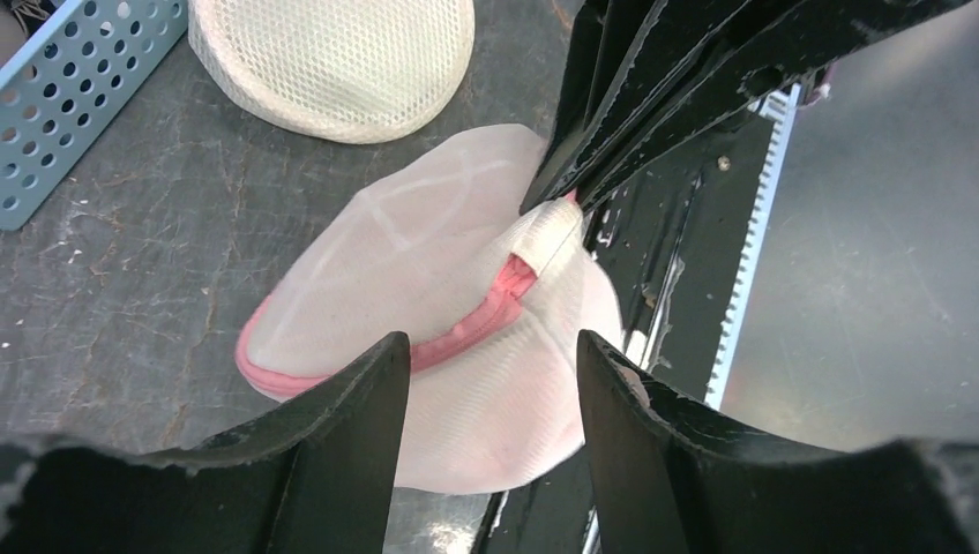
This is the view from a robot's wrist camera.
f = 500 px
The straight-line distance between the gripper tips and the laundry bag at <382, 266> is 0.05 meters.
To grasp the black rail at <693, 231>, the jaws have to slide right.
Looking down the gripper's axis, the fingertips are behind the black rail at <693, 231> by 0.19 meters.
